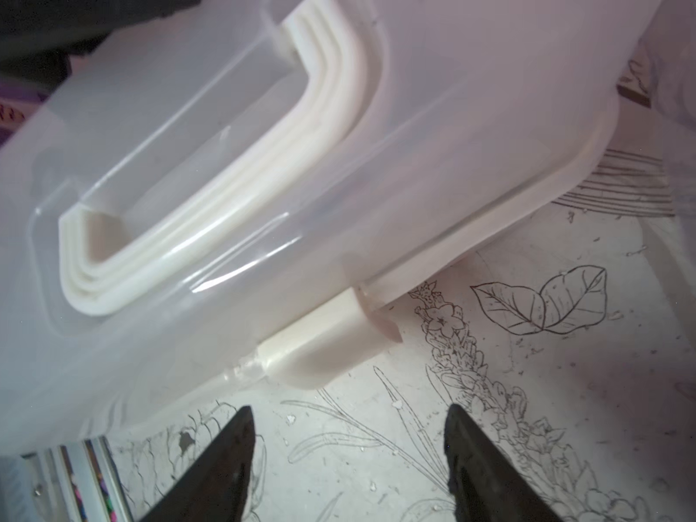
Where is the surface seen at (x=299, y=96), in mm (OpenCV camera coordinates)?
(-15, -47, 90)

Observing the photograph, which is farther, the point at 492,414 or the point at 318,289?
the point at 492,414

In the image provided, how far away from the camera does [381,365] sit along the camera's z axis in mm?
186

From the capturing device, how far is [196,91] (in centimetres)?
8.9

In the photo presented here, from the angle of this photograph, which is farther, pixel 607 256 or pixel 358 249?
pixel 607 256

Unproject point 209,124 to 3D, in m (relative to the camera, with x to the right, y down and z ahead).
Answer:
(-0.045, -0.041, 0.094)

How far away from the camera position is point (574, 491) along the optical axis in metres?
0.143

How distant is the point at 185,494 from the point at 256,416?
16.1 cm

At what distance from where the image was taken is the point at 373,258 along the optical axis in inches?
3.96

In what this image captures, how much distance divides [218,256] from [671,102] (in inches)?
9.46

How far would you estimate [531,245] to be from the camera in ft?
0.555

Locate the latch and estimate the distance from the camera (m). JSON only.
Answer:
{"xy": [327, 343], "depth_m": 0.113}

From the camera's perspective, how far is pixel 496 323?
16.8 centimetres

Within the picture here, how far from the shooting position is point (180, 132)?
94mm

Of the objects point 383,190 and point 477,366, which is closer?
point 383,190

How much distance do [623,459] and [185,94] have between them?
23.1cm

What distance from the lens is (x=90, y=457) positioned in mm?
258

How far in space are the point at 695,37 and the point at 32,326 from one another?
1.107 ft
